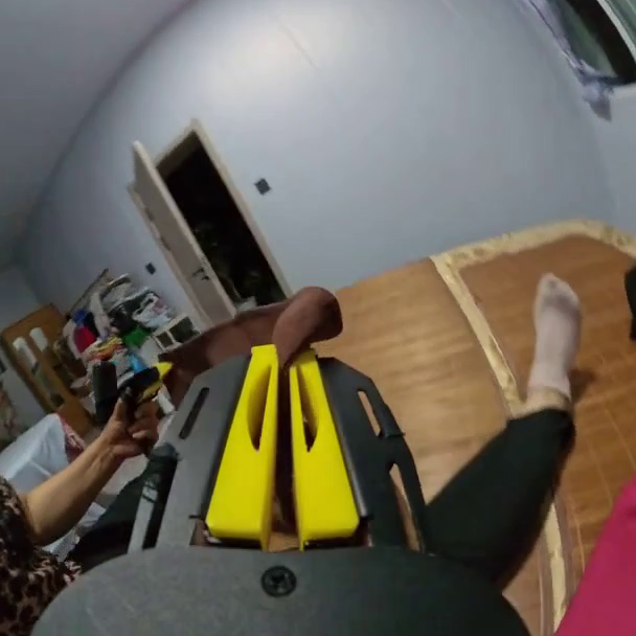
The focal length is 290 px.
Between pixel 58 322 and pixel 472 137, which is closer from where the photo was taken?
pixel 472 137

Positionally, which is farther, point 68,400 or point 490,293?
point 68,400

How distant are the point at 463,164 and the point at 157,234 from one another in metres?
3.22

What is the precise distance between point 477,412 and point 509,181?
7.379 ft

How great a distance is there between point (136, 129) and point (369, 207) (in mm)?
2718

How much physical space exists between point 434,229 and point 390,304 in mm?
1270

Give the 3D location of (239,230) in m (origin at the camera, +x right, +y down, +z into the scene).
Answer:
(-0.885, -1.020, 3.225)

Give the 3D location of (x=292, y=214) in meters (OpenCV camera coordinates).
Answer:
(-0.227, -0.973, 2.679)

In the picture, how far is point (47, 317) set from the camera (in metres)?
4.23

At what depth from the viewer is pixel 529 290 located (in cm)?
102.4

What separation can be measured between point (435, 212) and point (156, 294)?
3.37 m

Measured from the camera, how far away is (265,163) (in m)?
2.50

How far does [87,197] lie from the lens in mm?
3122

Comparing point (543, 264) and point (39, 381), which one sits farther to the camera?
point (39, 381)

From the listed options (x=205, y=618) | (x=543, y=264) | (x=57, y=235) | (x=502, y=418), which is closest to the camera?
(x=205, y=618)

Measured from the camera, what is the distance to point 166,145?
2618 millimetres

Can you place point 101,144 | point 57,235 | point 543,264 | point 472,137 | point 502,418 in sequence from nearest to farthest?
point 502,418, point 543,264, point 472,137, point 101,144, point 57,235

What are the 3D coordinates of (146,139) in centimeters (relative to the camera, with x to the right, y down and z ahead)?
(-181.5, -206.3, 261.2)

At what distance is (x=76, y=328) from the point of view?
3237 millimetres

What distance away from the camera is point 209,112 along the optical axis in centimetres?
236.3

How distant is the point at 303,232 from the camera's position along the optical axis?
273.4cm

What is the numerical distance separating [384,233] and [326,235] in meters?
0.52

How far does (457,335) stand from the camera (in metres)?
1.00
